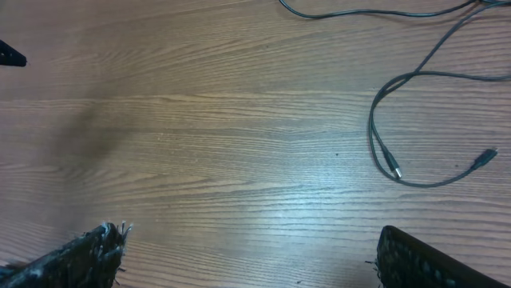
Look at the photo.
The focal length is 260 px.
[request] left or right of the jaws: the small plug at (490, 153)
[reply] The answer is right.
[request] How far ahead of the fingertips, along the approach axis, is the small plug at (490, 153)? Use inches.
[reply] Approx. 9.6 inches.
